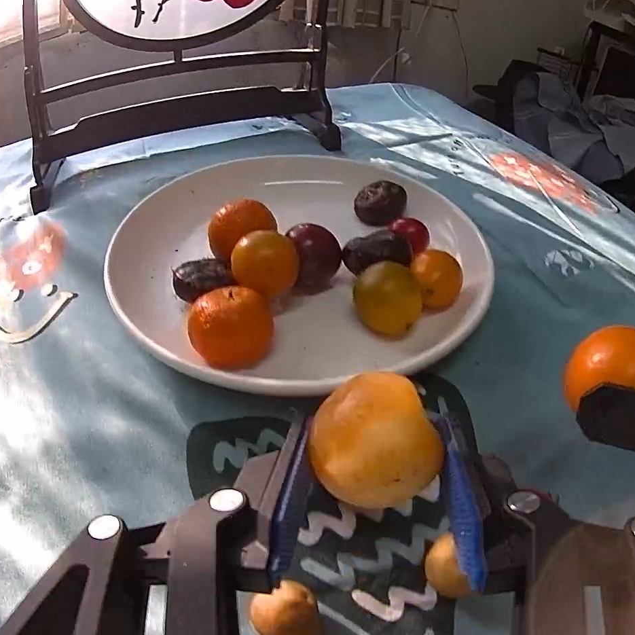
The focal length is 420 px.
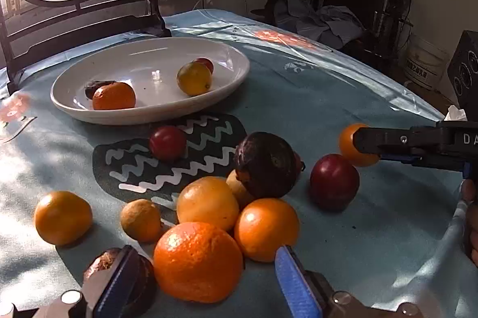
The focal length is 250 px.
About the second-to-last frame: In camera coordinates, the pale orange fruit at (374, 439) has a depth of 100 mm.
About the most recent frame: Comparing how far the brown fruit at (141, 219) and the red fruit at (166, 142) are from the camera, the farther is the red fruit.
